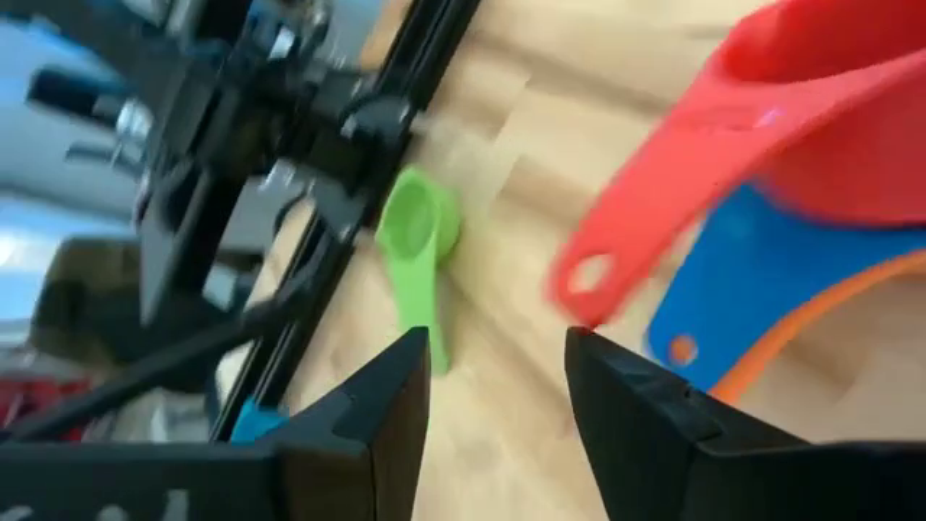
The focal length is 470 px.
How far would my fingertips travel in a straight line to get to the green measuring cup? roughly 22.0 cm
